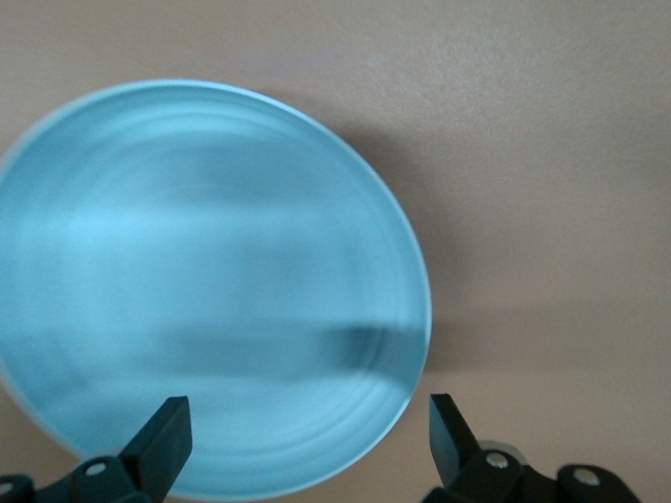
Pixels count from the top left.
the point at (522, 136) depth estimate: 17.8 centimetres
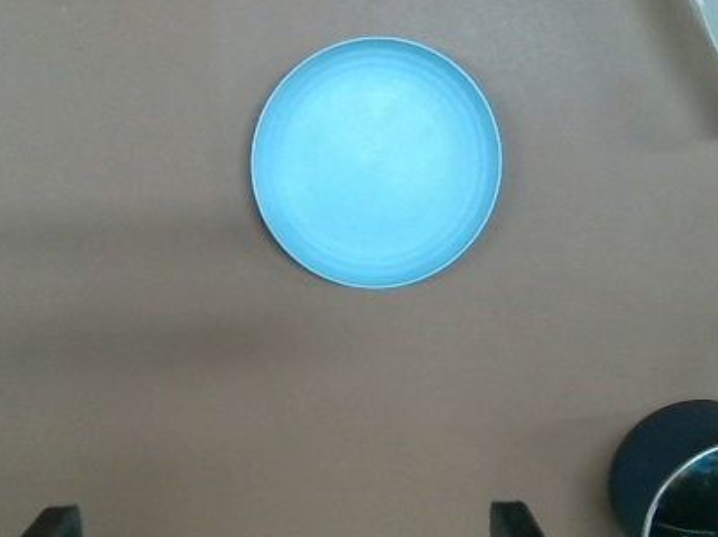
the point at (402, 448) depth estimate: 62.2 centimetres
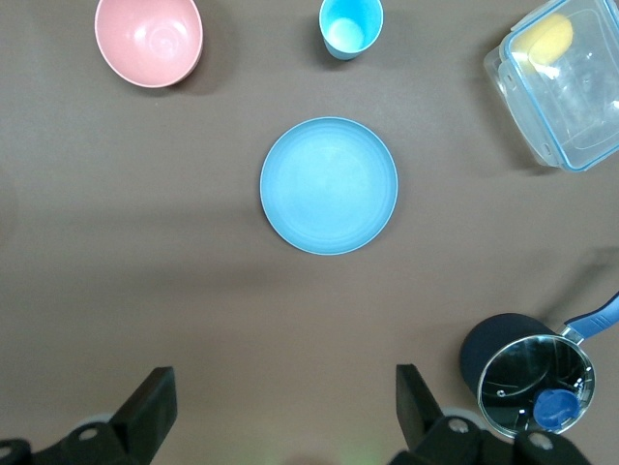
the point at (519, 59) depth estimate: 46.9 centimetres
